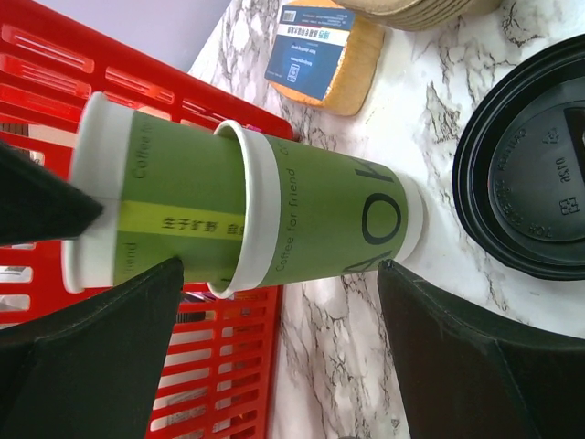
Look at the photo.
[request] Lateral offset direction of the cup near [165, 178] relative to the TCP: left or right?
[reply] Easy: left.
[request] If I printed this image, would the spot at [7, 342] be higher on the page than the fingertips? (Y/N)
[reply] N.
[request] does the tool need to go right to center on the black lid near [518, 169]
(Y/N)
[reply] Y
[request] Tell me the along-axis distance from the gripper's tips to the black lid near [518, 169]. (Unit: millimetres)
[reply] It's 41 millimetres.
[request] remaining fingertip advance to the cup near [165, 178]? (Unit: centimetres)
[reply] That'd be 1.7 centimetres.
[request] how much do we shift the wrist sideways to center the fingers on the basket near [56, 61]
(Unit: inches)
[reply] 5.1 inches left to line up with the basket near [56, 61].
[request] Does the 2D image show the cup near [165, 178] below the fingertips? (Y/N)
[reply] N.
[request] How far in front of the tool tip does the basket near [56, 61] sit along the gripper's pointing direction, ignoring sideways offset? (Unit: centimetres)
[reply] I'd say 11.8 centimetres.
